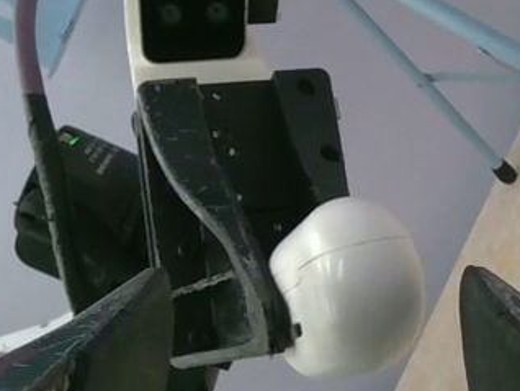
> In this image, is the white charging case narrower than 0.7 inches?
no
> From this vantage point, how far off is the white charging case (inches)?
approx. 5.9 inches
